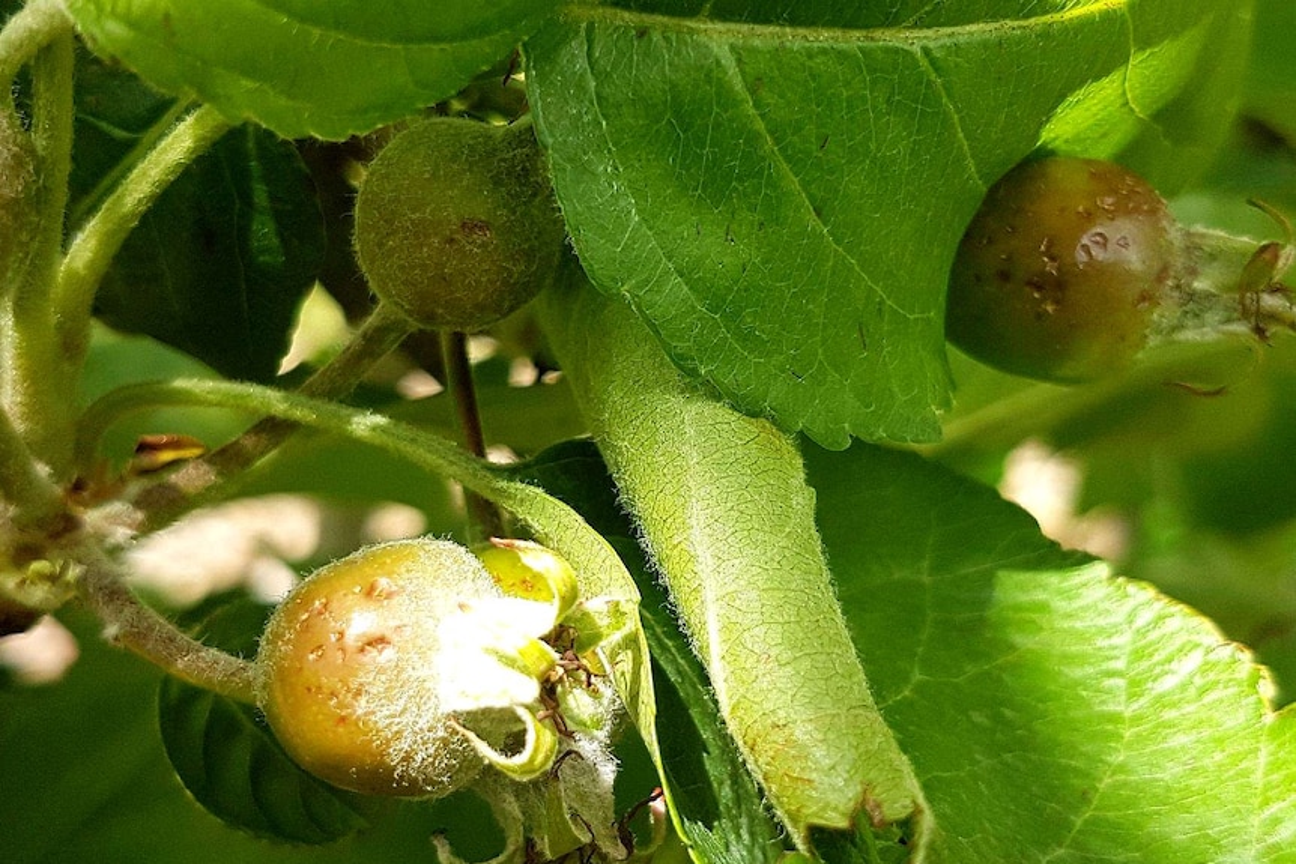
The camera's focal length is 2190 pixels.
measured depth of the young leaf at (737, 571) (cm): 13.9
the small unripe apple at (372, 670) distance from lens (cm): 13.7
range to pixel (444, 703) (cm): 13.5
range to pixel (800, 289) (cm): 14.9
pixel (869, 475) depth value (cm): 17.1
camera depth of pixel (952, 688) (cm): 16.0
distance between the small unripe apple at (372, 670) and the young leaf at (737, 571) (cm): 2.4
